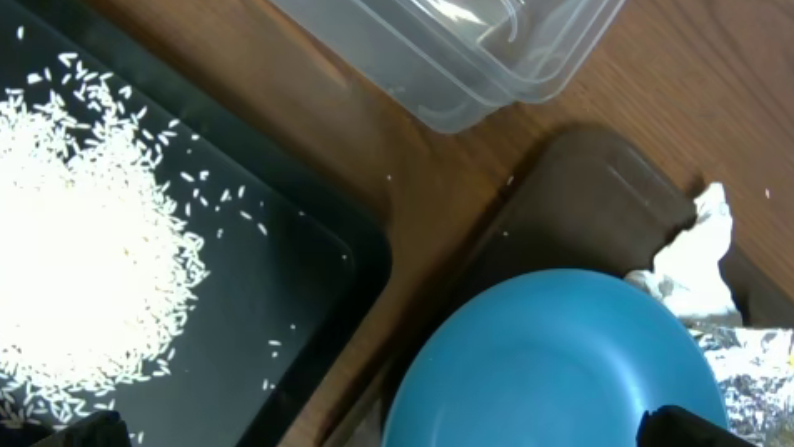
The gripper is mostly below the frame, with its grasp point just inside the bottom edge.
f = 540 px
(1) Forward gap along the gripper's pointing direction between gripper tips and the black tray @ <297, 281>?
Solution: Approximately 18.1 centimetres.
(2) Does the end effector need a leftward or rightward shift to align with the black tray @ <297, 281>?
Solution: Confirmed: left.
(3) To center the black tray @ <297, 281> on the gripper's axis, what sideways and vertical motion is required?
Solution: Move the gripper 4.5 centimetres to the left and 7.2 centimetres down.
